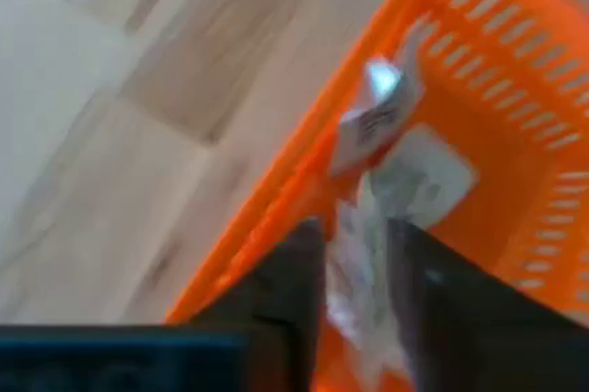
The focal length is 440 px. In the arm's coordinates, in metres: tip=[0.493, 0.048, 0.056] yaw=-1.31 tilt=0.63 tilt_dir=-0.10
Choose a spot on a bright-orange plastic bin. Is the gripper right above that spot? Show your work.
Bright-orange plastic bin: at (584, 137)
Going straight down, the gripper lands at: (314, 251)
Gap right in the image ≈ 0.100 m
Gap up in the image ≈ 0.042 m
Image right, in the arm's axes = (cos(yaw), sin(yaw)) = (cos(-1.31), sin(-1.31)) = (0.258, -0.966)
Image up, in the arm's axes = (-sin(yaw), cos(yaw)) = (0.966, 0.258)
Move = gap right × image right + gap up × image up = 0.100 × (0.258, -0.966) + 0.042 × (0.966, 0.258) = (0.066, -0.086) m
New position = tip + move = (0.493, 0.048) + (0.066, -0.086) = (0.559, -0.038) m
Distance to move = √(0.066² + (-0.086)²) = 0.108 m
Lined up (within 0.02 m)? 0.108 ≥ 0.02, so no
